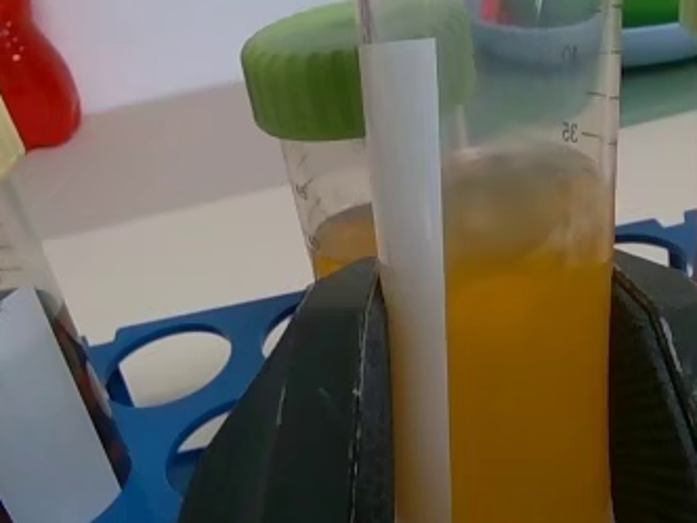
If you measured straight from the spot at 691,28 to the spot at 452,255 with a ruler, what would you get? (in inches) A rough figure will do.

3 in

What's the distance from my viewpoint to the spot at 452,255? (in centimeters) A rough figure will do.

8 cm

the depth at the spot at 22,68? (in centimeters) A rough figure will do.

47 cm

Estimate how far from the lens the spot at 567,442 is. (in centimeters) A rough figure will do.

8 cm

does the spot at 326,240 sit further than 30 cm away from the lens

no

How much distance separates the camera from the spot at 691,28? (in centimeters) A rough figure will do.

13 cm

